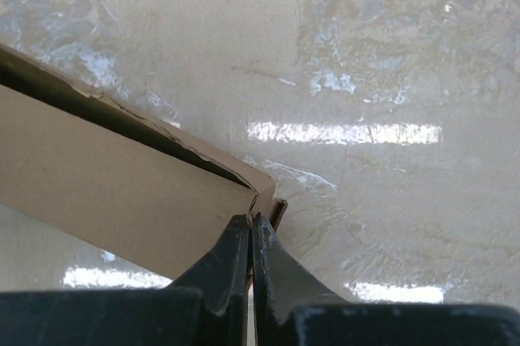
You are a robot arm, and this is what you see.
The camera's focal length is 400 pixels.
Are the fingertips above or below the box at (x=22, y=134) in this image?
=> The fingertips appear below the box at (x=22, y=134) in the image.
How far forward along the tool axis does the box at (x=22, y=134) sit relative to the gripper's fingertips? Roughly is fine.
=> It's 0.05 m.
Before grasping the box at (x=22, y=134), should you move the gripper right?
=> no
